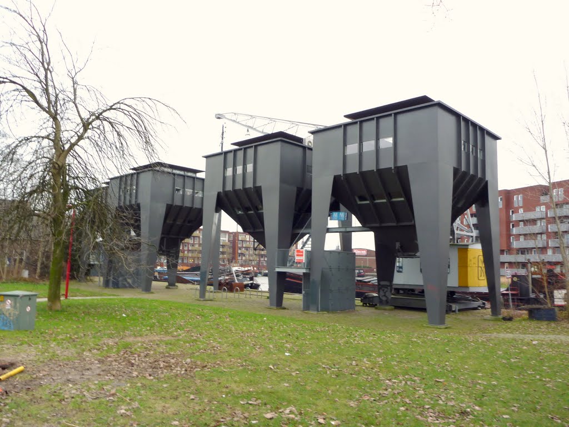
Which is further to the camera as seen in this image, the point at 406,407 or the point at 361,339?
the point at 361,339

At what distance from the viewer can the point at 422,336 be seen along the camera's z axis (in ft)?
50.8

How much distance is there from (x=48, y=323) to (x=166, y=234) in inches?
1256

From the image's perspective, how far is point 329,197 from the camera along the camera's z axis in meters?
24.1

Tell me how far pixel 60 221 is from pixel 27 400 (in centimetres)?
949

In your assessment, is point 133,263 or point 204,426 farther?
point 133,263

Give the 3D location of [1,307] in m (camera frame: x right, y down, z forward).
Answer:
(-7.56, 2.52, 12.06)

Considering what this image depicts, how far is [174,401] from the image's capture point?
7.18 metres

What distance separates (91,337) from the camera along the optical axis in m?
11.9

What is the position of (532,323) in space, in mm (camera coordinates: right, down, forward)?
(11845, 5240, 21562)

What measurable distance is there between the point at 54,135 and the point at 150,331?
288 inches

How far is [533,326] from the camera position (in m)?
20.3

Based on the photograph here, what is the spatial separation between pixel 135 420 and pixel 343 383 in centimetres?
400

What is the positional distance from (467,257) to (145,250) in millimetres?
24537

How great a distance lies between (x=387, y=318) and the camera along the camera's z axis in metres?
23.0

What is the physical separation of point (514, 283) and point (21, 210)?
4118cm

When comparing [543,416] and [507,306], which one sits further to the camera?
[507,306]

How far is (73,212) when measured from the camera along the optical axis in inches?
614

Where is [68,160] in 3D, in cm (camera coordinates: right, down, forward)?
(-730, -178, 1527)

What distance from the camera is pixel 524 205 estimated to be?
77.3 m

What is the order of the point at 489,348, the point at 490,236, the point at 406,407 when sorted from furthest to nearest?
the point at 490,236, the point at 489,348, the point at 406,407

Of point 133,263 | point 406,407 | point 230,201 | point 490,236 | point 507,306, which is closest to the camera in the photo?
point 406,407

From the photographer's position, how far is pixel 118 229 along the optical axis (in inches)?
619
